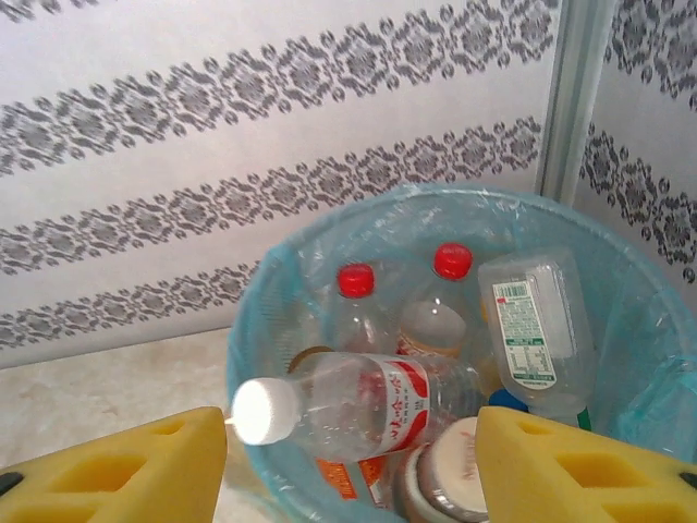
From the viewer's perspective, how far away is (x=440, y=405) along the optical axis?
0.949 feet

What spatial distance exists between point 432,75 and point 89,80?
351 mm

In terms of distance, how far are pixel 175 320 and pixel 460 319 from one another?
0.460 m

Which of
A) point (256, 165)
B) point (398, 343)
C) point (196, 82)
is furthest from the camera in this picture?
point (256, 165)

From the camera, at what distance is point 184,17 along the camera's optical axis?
398mm

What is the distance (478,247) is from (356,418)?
19.3cm

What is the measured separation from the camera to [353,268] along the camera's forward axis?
0.356 metres

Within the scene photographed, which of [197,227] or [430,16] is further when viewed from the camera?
[197,227]

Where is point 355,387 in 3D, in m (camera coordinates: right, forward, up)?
(0.004, 0.241, -0.068)

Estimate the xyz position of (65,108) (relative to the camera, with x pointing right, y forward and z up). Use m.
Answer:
(-0.294, 0.441, 0.164)

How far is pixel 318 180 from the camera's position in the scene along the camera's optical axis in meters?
0.529

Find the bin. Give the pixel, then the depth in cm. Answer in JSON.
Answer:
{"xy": [643, 316], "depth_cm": 24.4}

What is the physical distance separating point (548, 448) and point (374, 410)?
0.579 ft

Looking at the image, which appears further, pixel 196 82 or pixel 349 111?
pixel 349 111

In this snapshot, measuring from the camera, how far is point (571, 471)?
71 millimetres

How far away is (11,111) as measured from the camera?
437 millimetres

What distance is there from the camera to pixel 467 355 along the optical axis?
1.245ft

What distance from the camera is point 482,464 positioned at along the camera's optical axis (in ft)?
0.295
